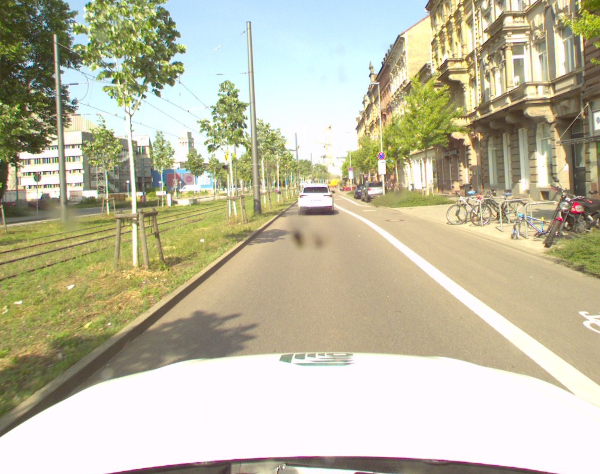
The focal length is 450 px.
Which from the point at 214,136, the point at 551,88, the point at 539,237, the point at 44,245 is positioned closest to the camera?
the point at 539,237

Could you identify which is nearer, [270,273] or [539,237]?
[270,273]

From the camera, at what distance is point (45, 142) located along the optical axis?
37480 millimetres

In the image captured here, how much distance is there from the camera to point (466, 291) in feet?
20.6

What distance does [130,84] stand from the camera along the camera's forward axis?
7164mm

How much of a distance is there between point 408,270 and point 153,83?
216 inches

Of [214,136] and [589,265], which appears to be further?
[214,136]

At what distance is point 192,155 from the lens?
47522mm

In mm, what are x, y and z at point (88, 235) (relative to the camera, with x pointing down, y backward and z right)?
(-124, -17596, -8065)

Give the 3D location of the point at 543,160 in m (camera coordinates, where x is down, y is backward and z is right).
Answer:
(-3.80, -22.02, 12.27)

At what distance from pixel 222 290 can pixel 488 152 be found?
26324 millimetres

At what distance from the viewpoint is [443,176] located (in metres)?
40.8

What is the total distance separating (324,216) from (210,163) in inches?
1571

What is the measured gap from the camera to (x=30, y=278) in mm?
8706

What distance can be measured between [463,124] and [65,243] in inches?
1050

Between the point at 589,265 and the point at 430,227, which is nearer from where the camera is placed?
the point at 589,265

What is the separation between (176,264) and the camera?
863cm

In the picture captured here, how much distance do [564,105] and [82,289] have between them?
19810 mm

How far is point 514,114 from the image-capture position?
72.1 feet

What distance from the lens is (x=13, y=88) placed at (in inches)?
1336

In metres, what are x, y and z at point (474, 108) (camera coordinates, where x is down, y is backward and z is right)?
(-7.82, -26.66, 10.74)

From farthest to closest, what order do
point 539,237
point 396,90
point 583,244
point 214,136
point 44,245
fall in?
1. point 396,90
2. point 214,136
3. point 44,245
4. point 539,237
5. point 583,244

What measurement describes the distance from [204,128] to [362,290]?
1300 centimetres
